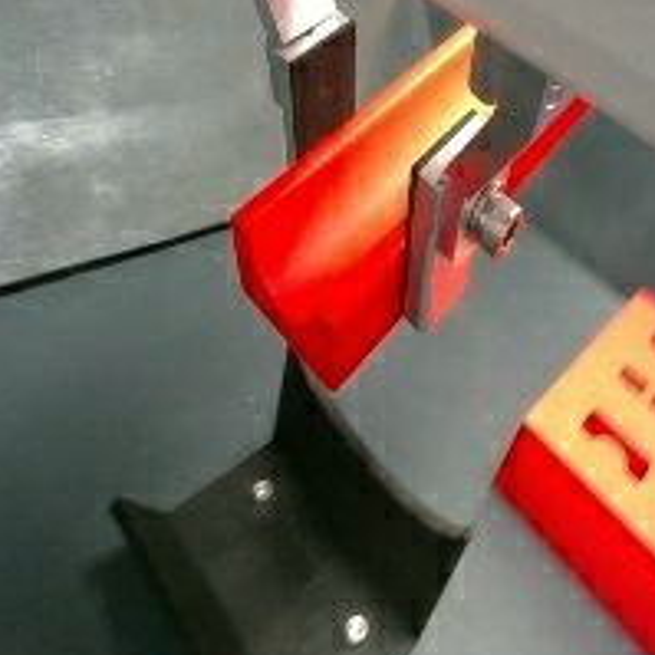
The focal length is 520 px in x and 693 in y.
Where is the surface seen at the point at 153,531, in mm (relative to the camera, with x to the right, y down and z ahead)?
(-81, 71, 240)

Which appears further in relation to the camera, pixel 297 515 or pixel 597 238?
pixel 597 238

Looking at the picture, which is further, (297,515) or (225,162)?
(225,162)

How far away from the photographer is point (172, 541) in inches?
9.88

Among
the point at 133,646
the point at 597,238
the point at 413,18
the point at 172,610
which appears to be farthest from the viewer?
the point at 413,18

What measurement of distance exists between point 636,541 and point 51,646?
29.8cm

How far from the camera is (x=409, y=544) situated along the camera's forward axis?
0.793 ft

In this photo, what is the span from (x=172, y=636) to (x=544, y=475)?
22.1 cm

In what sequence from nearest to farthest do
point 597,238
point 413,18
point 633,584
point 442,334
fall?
point 633,584 → point 442,334 → point 597,238 → point 413,18

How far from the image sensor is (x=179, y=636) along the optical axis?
0.206 meters

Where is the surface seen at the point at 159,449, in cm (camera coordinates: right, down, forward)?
(-9.7, 5.3, 30.0)

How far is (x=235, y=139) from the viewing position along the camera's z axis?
1.502 feet

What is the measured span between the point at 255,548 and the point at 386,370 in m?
0.158

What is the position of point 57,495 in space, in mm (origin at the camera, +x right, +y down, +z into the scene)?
(-139, 65, 269)

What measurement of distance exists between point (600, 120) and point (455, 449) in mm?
362

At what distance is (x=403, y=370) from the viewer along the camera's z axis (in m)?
0.391

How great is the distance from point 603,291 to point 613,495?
1.002 ft

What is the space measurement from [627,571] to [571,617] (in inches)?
1.48

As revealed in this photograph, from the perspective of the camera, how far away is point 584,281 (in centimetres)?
54.6

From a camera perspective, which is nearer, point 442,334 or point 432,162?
point 432,162

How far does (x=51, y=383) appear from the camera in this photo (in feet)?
1.018

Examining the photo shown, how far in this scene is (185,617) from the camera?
212 millimetres

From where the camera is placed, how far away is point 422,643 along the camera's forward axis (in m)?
0.264
